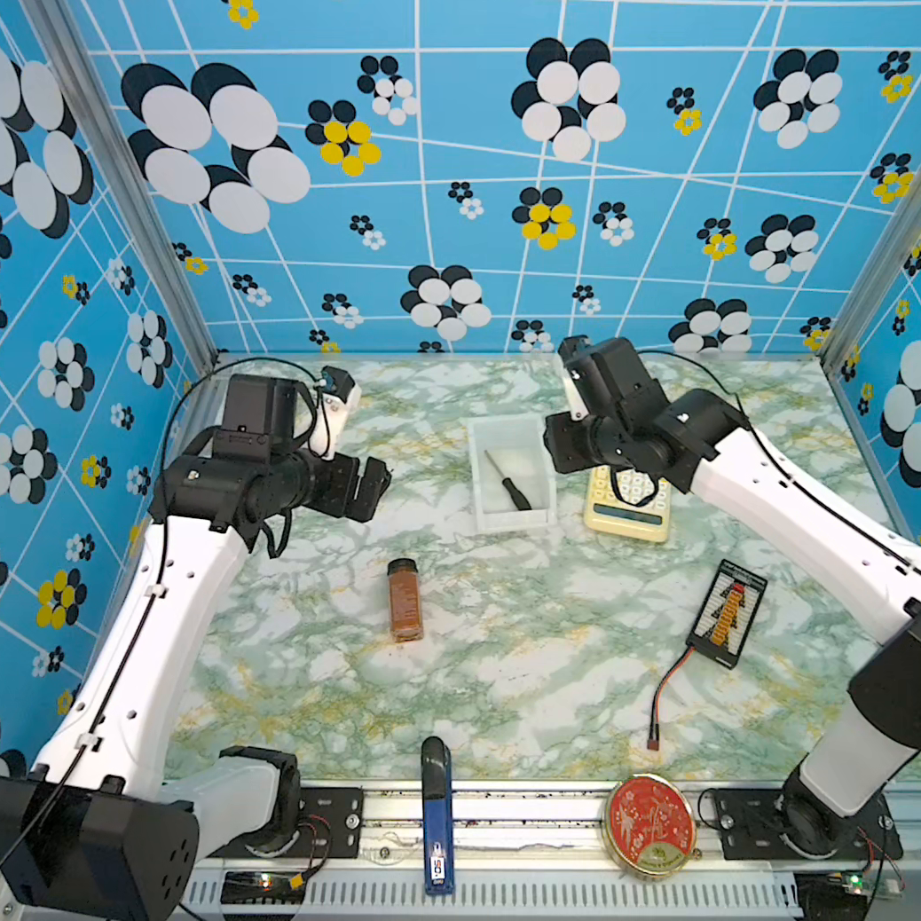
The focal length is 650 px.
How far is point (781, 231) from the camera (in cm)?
106.1
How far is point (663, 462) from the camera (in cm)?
55.1
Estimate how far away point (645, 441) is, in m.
0.569
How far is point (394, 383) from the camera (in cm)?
119.0
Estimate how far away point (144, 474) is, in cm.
107.2
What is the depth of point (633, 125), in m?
0.932
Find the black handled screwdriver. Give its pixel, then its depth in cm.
(518, 499), 101.8 cm
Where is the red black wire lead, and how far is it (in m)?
(655, 739), 0.809 m
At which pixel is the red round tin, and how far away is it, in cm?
(651, 822), 71.8 cm
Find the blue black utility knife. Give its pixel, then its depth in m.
(436, 759), 0.759 m
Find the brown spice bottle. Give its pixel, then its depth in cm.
(405, 581), 91.0 cm
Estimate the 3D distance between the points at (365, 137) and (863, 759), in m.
0.938
